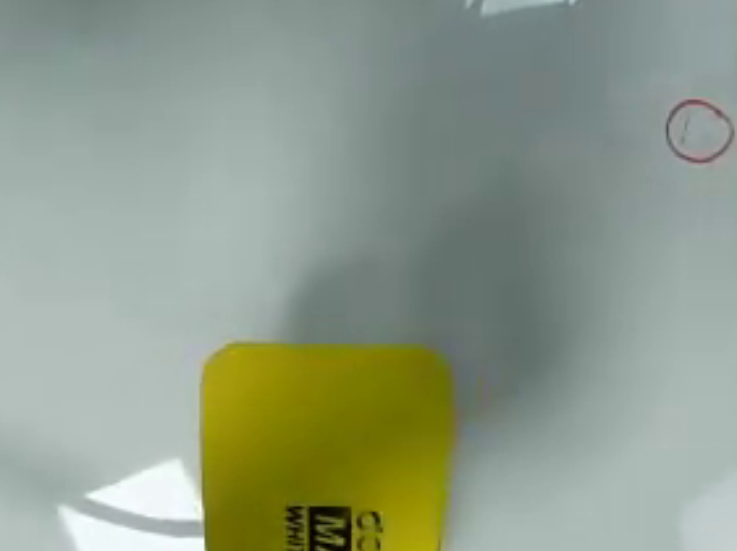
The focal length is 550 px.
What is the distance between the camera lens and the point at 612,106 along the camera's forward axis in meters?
0.207

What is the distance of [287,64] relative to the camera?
18.9cm

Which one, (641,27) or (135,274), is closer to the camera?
(135,274)

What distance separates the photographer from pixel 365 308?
0.181 meters

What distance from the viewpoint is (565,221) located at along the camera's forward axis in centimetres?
19.6

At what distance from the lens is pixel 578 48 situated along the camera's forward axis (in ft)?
0.684

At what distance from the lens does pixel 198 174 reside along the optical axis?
179mm

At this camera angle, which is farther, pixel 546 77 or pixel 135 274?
pixel 546 77

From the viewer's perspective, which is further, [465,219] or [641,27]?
[641,27]

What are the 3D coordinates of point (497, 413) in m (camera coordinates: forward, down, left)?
(0.183, 0.046, -0.045)

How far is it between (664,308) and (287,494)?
172mm

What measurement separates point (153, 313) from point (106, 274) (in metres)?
0.022

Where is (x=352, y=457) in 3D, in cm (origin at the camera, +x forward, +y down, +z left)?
(9.4, 3.2, 0.3)

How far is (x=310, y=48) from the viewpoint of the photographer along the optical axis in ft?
0.627

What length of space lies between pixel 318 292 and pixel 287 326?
15mm

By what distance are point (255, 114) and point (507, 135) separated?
9.1 cm

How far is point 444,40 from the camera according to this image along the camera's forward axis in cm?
19.9

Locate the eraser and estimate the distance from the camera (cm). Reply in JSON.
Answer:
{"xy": [323, 544], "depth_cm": 9.1}
